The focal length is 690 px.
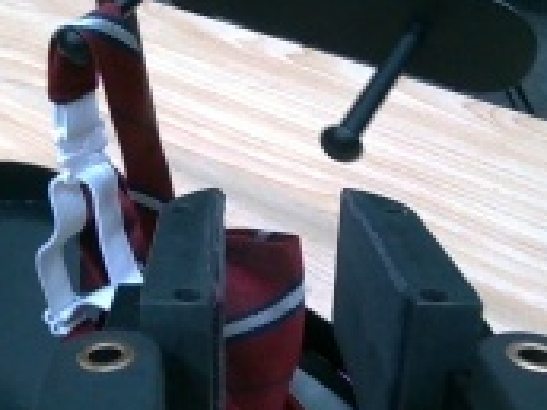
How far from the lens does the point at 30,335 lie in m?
0.31

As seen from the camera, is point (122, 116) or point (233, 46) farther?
point (233, 46)

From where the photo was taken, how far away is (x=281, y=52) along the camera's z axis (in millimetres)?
474

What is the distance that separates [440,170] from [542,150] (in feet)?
0.20

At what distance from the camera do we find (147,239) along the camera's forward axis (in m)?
0.21

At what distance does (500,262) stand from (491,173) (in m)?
0.06

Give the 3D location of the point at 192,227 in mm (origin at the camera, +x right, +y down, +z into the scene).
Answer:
(-11, 3, 94)

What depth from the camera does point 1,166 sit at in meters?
0.36

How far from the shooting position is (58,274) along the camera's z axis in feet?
0.77

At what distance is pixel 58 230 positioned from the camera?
21.4 centimetres

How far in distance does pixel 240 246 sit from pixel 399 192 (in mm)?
202

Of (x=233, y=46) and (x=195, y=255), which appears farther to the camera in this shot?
(x=233, y=46)

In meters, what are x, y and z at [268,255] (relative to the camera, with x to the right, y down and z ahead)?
(-0.002, 0.014, 0.183)

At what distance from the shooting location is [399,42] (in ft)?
0.50

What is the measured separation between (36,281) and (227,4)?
20.8cm

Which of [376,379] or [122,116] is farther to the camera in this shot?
[122,116]

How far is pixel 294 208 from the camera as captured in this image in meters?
0.37

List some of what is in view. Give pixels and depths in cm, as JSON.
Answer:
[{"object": "rack peg", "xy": [74, 46], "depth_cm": 15.8}]
